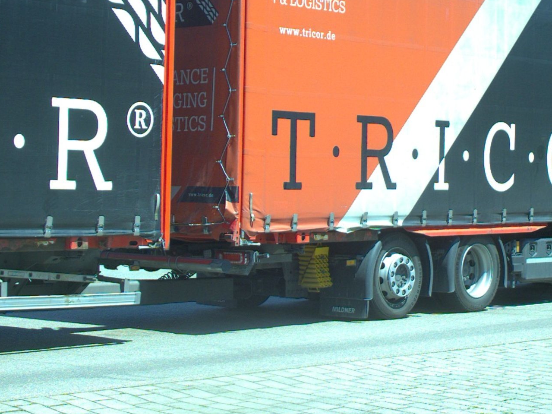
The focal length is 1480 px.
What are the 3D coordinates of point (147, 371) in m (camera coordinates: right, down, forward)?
(-0.93, 1.19, 10.80)

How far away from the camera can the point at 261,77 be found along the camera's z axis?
13.4 meters

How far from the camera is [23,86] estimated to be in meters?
11.5

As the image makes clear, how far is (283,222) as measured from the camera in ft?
44.6

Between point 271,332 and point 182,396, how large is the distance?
4.99 metres

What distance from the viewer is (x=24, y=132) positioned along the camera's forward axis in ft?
37.4

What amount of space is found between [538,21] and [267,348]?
591 centimetres

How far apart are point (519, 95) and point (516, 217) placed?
137cm

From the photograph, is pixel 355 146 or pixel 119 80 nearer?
pixel 119 80

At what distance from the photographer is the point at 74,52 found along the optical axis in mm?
11812

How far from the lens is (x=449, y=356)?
36.2 ft

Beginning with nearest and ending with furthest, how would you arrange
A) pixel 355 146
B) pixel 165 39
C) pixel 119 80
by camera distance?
pixel 119 80, pixel 165 39, pixel 355 146

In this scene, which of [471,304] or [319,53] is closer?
[319,53]

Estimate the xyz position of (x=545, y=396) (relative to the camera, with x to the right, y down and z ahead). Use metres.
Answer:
(1.72, 1.20, 9.39)

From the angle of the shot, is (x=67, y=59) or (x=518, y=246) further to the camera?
(x=518, y=246)

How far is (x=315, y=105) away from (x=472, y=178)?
2544 mm

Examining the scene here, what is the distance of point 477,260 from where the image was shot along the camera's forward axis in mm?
16091

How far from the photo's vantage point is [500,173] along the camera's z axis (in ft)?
53.1

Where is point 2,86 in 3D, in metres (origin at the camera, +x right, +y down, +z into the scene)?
(-2.08, -0.91, 11.27)

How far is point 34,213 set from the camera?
1155cm

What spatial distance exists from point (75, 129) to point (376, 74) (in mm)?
3852

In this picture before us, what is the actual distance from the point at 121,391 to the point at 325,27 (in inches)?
231

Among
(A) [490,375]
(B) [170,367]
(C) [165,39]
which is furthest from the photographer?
(C) [165,39]
